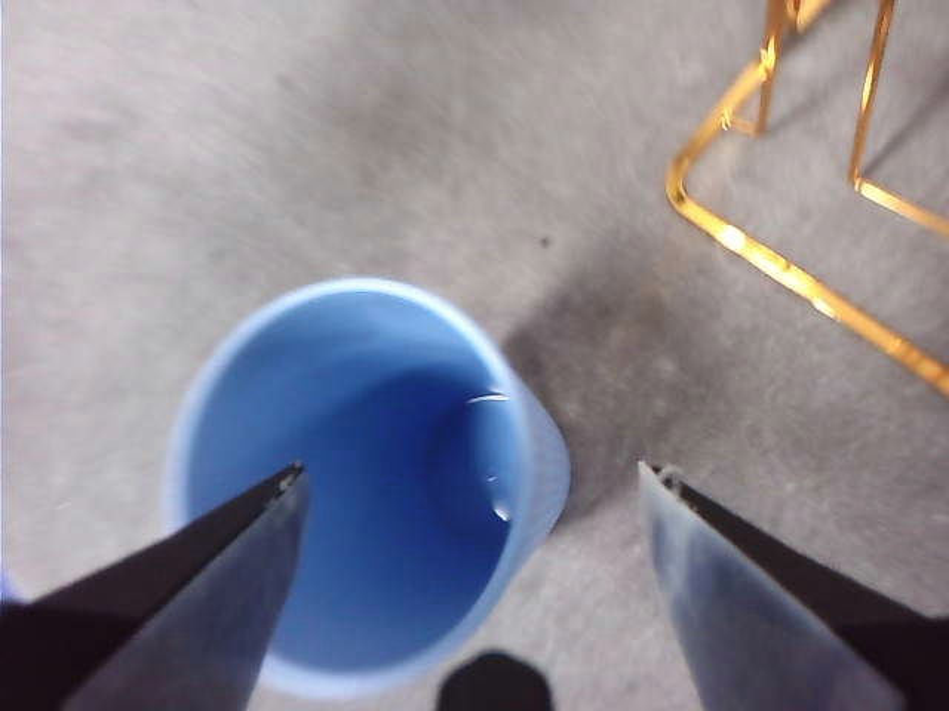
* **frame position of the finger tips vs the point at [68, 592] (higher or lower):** higher
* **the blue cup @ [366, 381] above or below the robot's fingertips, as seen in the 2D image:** above
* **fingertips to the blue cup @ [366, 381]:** 81 millimeters
